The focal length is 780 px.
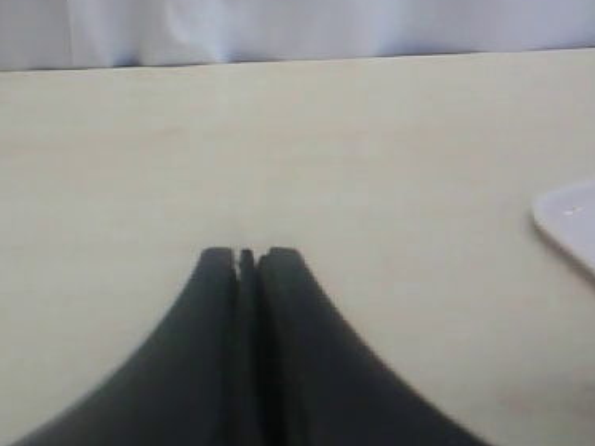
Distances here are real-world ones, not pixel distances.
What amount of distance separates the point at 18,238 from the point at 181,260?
10.6 cm

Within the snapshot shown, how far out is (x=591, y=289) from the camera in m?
0.431

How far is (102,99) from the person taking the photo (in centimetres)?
62.8

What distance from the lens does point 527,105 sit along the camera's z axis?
2.020 ft

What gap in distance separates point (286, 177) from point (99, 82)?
22.3 centimetres

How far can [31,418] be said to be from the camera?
1.190 feet

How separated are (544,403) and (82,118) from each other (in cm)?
39.8

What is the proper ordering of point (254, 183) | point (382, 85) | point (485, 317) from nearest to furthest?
point (485, 317), point (254, 183), point (382, 85)

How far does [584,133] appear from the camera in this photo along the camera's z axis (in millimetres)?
577

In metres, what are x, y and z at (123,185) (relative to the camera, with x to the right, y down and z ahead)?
(-0.117, -0.025, 0.525)

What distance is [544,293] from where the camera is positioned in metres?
0.428

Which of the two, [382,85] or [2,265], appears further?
[382,85]

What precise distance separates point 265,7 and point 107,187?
23.7 centimetres

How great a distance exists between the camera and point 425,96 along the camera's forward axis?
2.069ft

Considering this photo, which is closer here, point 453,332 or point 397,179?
point 453,332

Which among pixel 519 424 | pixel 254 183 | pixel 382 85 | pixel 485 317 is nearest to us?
pixel 519 424

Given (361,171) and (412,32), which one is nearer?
(361,171)

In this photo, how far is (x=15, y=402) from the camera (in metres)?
0.372

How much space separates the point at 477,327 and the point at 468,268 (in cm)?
4.6

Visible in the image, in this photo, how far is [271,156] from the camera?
55.3 cm

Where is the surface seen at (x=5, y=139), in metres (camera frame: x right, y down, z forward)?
(-0.217, -0.062, 0.574)

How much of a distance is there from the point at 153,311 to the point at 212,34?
32.9 centimetres

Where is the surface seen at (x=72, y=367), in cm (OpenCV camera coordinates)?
(-10.9, 7.0, 39.0)
